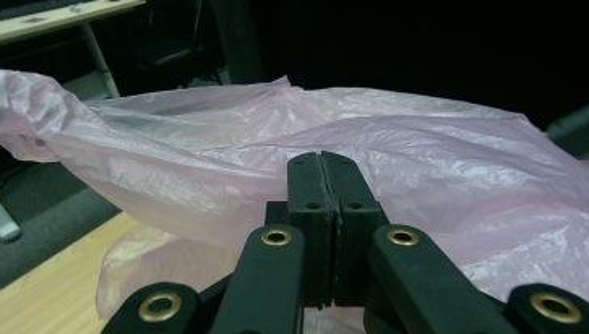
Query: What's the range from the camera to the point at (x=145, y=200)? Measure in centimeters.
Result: 15.1cm
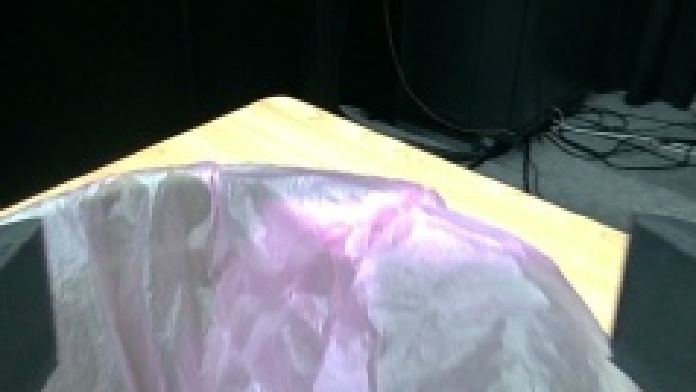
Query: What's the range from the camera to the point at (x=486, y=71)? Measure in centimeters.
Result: 172.9cm
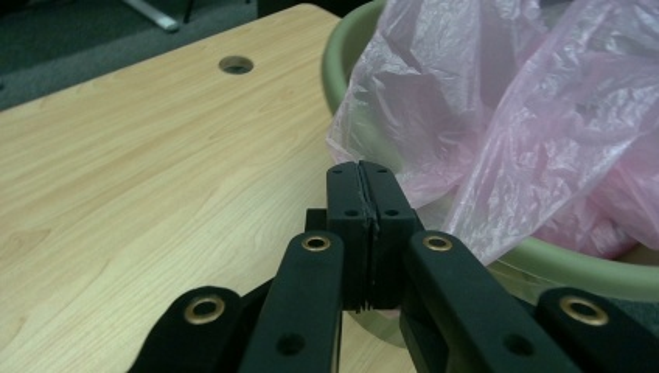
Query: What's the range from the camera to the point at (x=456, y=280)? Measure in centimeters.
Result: 6.2cm
